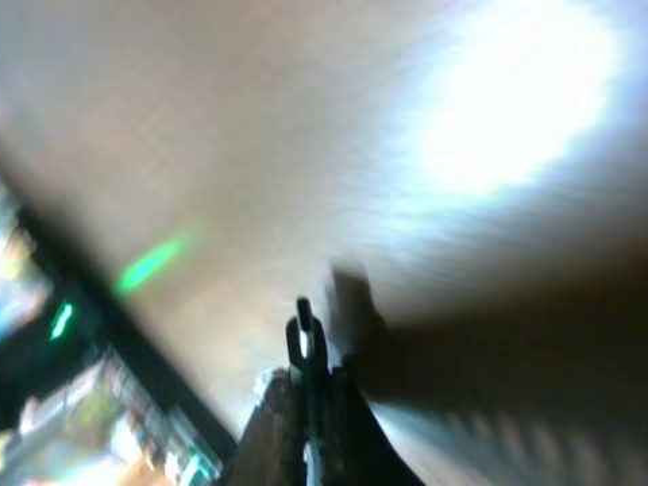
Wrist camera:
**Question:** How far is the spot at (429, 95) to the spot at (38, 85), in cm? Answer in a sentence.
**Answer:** Taking depth into account, the spot at (429, 95) and the spot at (38, 85) are 12.9 cm apart.

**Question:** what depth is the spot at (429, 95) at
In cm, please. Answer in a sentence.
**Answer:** From the lens, the spot at (429, 95) is about 4.3 cm away.

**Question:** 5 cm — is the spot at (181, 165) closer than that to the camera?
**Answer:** no

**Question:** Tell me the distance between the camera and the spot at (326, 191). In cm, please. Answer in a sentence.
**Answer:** The range from the camera to the spot at (326, 191) is 6.1 cm.

